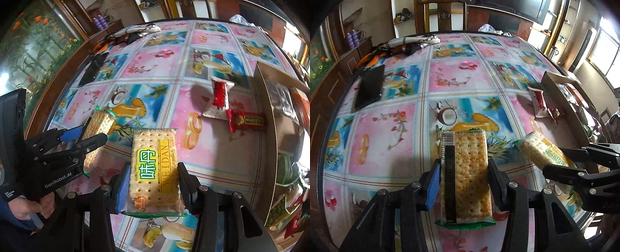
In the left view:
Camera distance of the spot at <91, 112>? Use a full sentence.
The depth of the spot at <91, 112> is 17.8 cm.

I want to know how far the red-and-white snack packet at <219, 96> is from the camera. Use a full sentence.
The scene depth at the red-and-white snack packet at <219, 96> is 14.3 cm.

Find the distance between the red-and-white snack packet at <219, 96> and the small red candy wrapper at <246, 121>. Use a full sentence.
The real-world distance between the red-and-white snack packet at <219, 96> and the small red candy wrapper at <246, 121> is approximately 5.0 cm.

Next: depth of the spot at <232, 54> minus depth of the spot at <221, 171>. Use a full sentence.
Taking the spot at <221, 171> as the reference, the spot at <232, 54> is farther away by 6.5 cm.

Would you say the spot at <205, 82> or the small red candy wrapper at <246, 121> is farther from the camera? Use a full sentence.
Between the spot at <205, 82> and the small red candy wrapper at <246, 121>, the greater distance from the camera belongs to the spot at <205, 82>.

